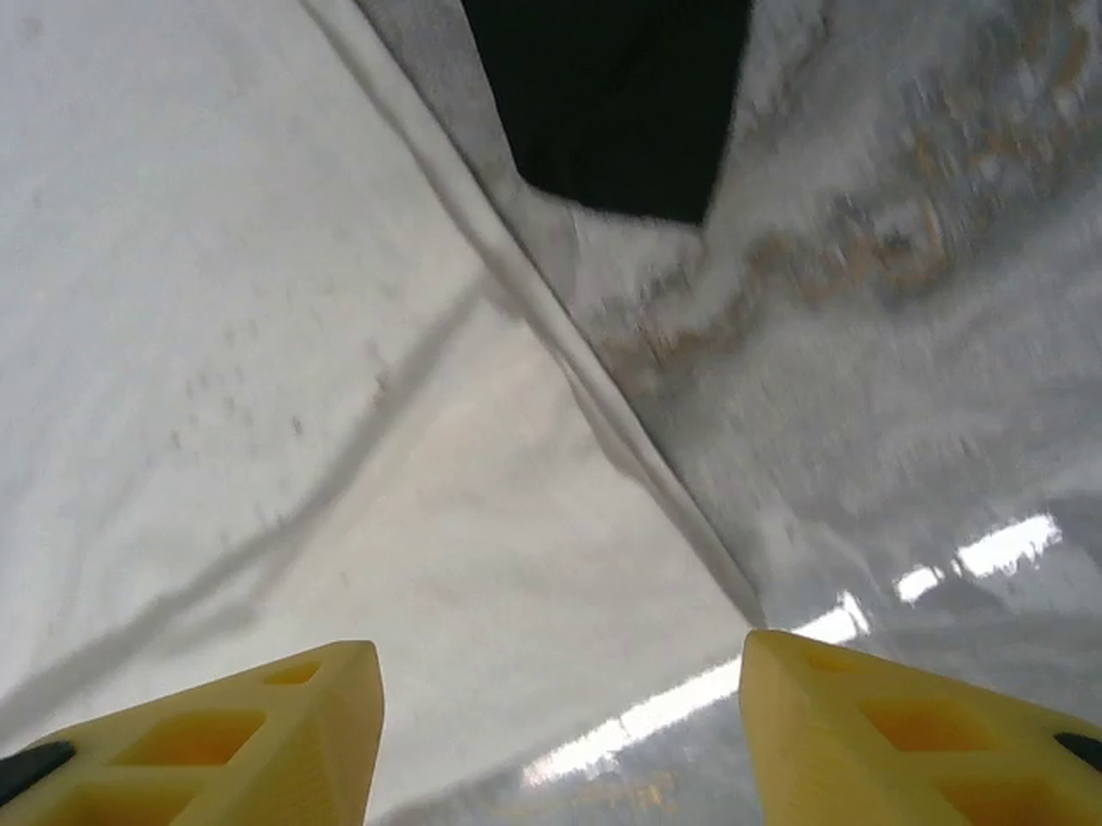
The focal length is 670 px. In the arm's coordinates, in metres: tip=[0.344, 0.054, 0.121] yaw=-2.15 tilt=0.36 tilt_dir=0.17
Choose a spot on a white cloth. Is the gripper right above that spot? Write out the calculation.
White cloth: at (293, 437)
Going straight down, the gripper lands at: (651, 468)
Error right in the image ≈ -0.116 m
Error up in the image ≈ 0.006 m
Image right, in the arm's axes = (cos(yaw), sin(yaw)) = (cos(-2.15), sin(-2.15)) = (-0.547, -0.837)
Image up, in the arm's axes = (-sin(yaw), cos(yaw)) = (0.837, -0.547)
Move = error right × image right + error up × image up = -0.116 × (-0.547, -0.837) + 0.006 × (0.837, -0.547) = (0.068, 0.094) m
Goal = tip + move = (0.344, 0.054) + (0.068, 0.094) = (0.412, 0.148) m
Length of the move = √(0.068² + 0.094²) = 0.116 m
Lined up (within 0.02 m)? 0.116 ≥ 0.02, so no
